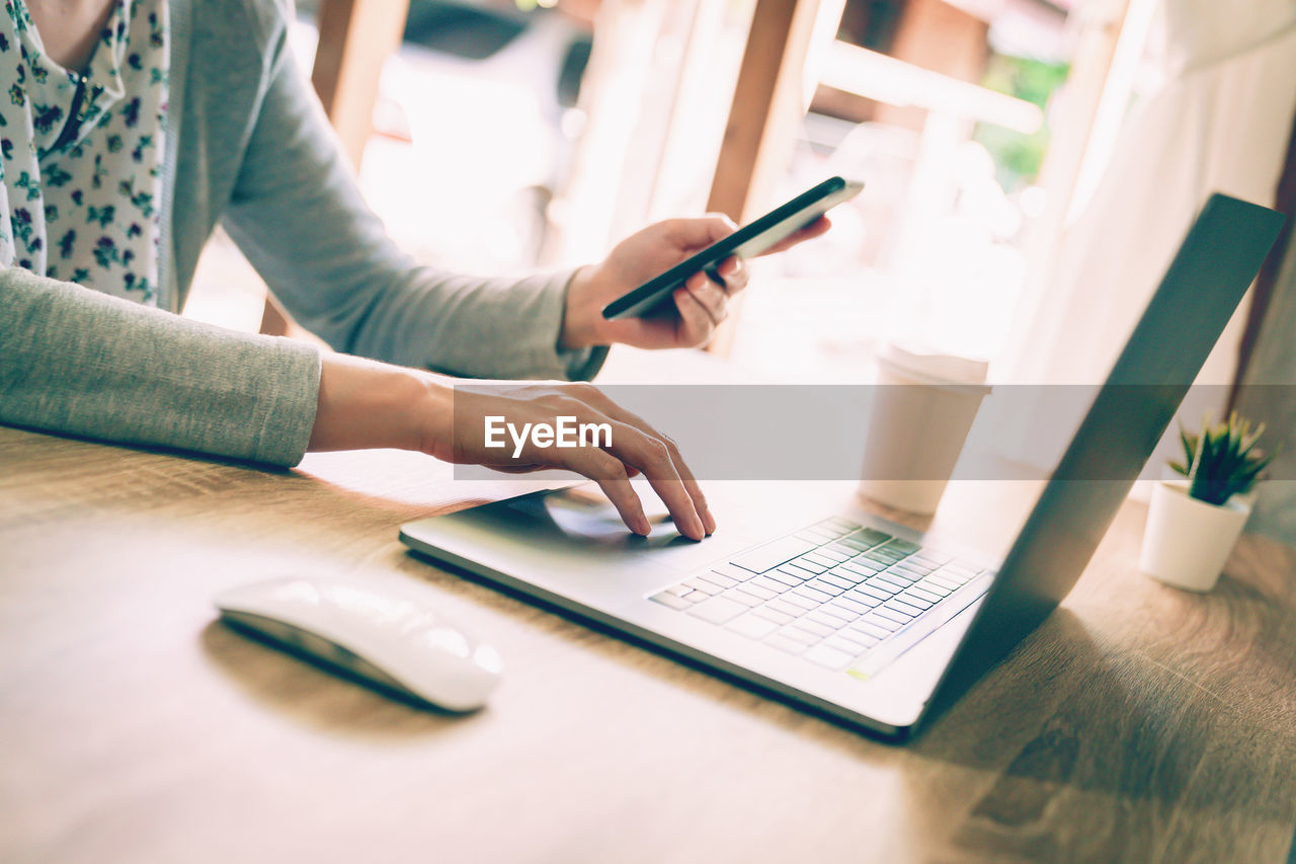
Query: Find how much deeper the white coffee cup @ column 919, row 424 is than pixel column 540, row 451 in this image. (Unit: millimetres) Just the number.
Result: 166
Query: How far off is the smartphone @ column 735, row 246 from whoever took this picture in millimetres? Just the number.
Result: 630
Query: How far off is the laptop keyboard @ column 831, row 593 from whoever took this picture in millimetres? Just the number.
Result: 513
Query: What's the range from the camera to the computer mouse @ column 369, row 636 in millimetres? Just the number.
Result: 371
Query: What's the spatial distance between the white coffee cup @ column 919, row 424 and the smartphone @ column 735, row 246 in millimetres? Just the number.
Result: 176
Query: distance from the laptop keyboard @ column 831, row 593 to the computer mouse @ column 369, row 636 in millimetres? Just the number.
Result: 224
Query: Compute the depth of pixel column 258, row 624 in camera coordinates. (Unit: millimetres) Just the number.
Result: 383
